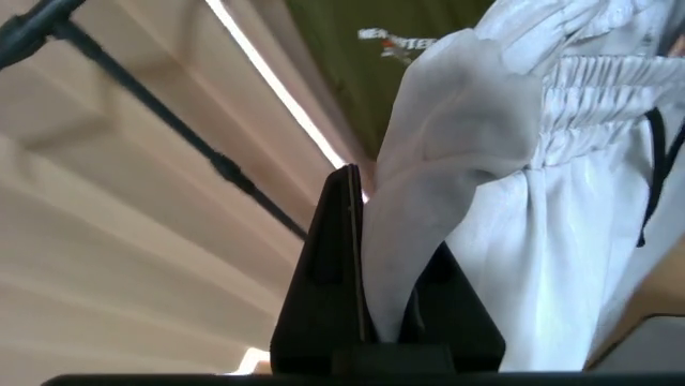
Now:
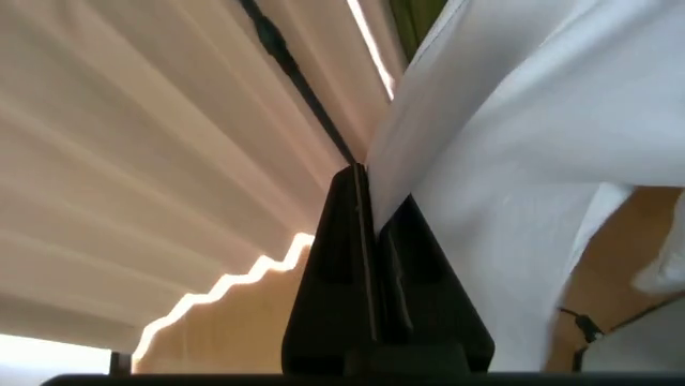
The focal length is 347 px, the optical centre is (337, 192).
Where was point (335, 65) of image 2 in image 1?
[291, 164]
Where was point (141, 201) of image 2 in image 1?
[115, 317]
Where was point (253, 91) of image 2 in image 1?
[217, 198]
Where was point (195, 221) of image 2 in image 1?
[172, 326]
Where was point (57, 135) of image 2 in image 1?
[25, 273]
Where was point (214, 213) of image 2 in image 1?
[191, 315]
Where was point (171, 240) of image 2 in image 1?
[150, 349]
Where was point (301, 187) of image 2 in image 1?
[275, 274]
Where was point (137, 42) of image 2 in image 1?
[103, 179]
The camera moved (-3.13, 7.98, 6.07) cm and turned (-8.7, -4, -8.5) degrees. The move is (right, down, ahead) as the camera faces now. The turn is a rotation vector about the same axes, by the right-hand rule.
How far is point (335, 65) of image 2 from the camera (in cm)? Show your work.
Same point in image 1: (291, 164)
Lens distortion: small
Corrected for the turn = (291, 164) rotated by (8.7, 4, 8.5) degrees = (323, 106)
Shift in y = 106 - 65 = 41 px
Pixels from centre = 106 - 192 = -86 px
Depth = (focal length · move down - pixels from centre · move ahead) / shift = (347 · 7.98 - (-86) · 6.07) / 41 = (2769.06 - (-522.02)) / 41 = 3291.08 / 41 = 80.3 cm
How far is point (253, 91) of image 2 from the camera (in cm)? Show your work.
Same point in image 1: (217, 198)
Lens distortion: small
Corrected for the turn = (217, 198) rotated by (8.7, 4, 8.5) degrees = (246, 130)
Shift in y = 130 - 91 = 39 px
Pixels from centre = 130 - 192 = -62 px
Depth = (focal length · move down - pixels from centre · move ahead) / shift = (347 · 7.98 - (-62) · 6.07) / 39 = (2769.06 - (-376.34)) / 39 = 3145.4 / 39 = 80.7 cm
